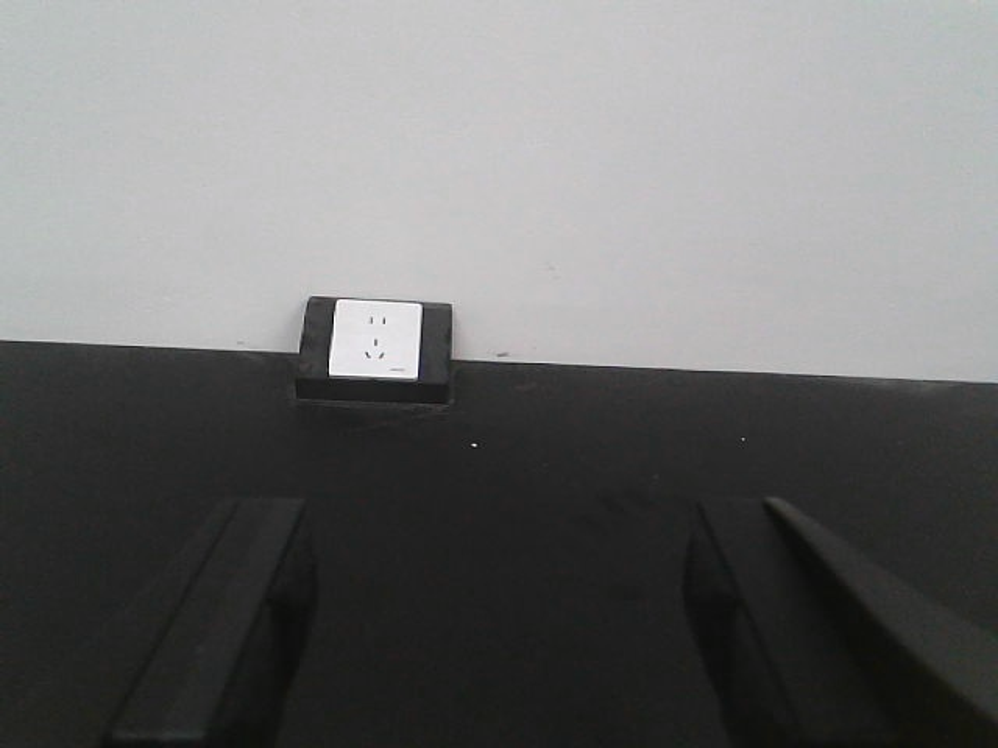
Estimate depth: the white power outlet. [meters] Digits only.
0.753
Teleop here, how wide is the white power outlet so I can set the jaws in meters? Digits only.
0.086
